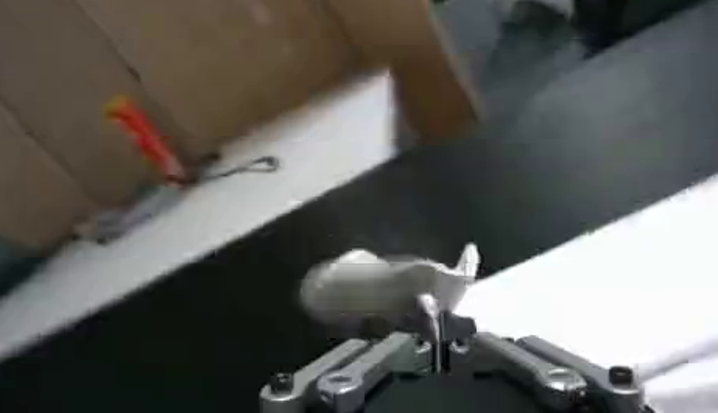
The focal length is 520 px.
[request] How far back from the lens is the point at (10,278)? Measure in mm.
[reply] About 1241 mm from the camera.
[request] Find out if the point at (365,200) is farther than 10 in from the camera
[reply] Yes
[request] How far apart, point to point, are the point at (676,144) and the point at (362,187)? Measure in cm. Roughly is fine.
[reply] The distance is about 35 cm.
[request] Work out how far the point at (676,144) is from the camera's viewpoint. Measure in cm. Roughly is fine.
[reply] Somewhere near 36 cm.
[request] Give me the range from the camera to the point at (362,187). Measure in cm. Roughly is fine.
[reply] The camera is 61 cm from the point at (362,187).
